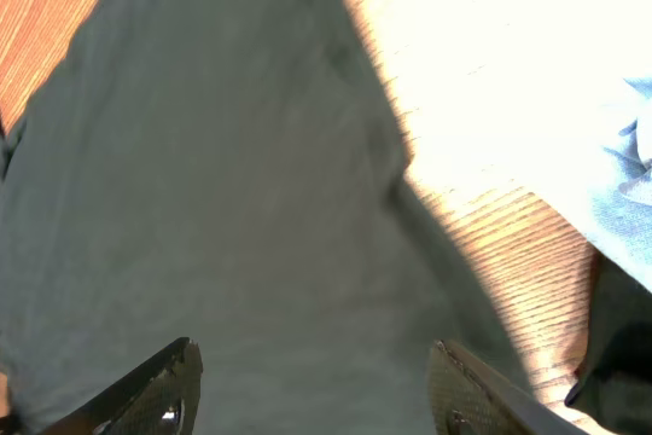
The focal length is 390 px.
Determine whether the dark cloth near [636, 390] is within 4 inches of the end-effector fingertips. Answer in JSON. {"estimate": false}
